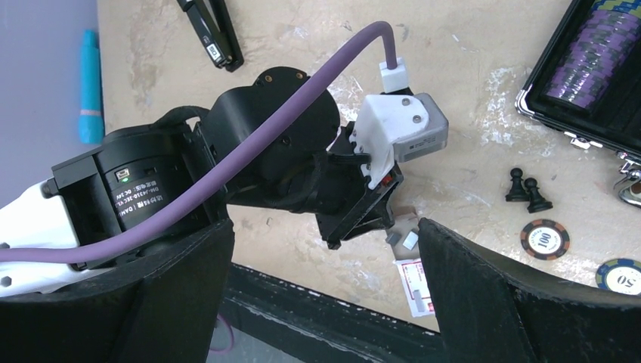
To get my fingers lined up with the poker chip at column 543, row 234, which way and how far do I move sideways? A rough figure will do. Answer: Right 211 millimeters
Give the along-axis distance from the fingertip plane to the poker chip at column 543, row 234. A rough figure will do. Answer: 98 millimeters
